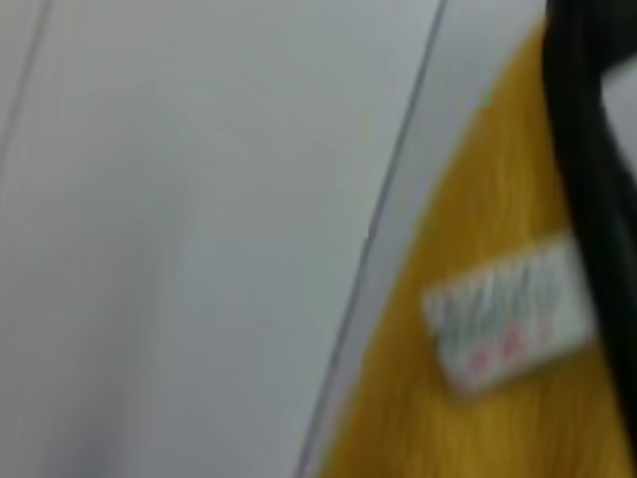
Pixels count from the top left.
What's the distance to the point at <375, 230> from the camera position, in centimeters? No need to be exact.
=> Somewhere near 85 cm.
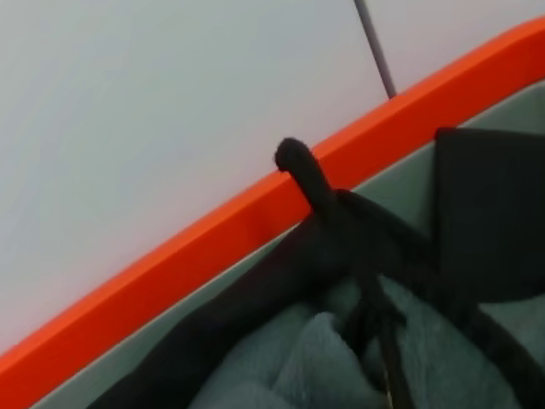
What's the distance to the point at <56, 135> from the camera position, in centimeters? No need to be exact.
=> Somewhere near 29 cm.
